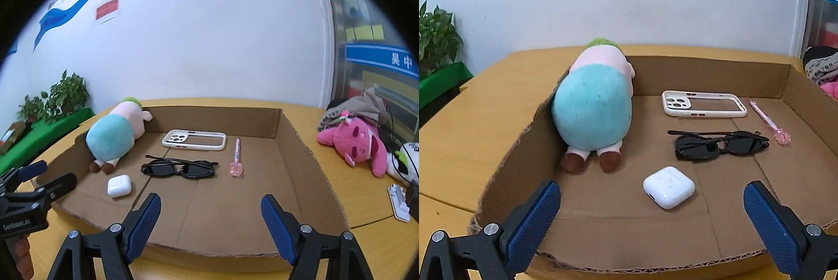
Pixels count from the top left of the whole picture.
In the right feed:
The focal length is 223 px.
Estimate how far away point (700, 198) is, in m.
0.22
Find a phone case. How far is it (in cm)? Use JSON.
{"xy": [704, 103], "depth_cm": 39.7}
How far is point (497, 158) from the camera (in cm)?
25.8
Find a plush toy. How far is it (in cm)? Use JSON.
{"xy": [594, 113], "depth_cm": 22.8}
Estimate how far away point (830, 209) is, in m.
0.19
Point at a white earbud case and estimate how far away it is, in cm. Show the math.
Position in the image: (668, 187)
Edges: (651, 199), (686, 175)
Size in the image = sqrt((686 - 651)^2 + (199 - 175)^2) = 42 px
Actual size ≈ 4.2 cm
Depth = focal length * actual size / size in the image = 223 * 4.2 / 42 = 22.3 cm
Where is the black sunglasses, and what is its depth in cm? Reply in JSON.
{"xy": [746, 144], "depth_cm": 29.0}
